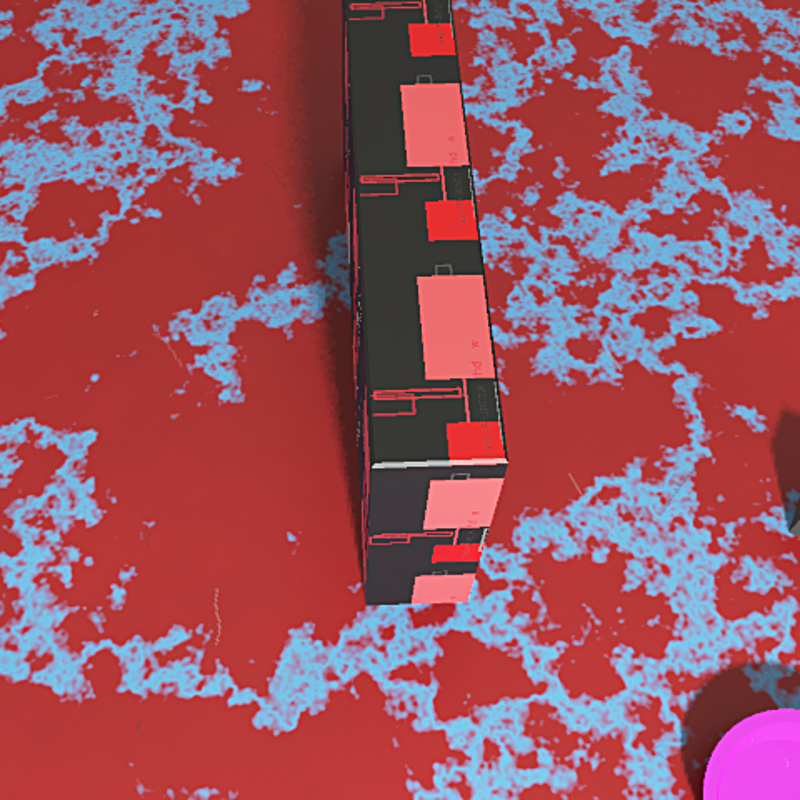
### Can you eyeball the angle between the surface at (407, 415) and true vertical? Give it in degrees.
90

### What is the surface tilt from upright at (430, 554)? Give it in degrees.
0

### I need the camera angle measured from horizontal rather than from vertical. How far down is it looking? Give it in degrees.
61

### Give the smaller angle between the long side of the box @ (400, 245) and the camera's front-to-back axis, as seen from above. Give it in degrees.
8

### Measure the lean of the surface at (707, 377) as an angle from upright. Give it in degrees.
90

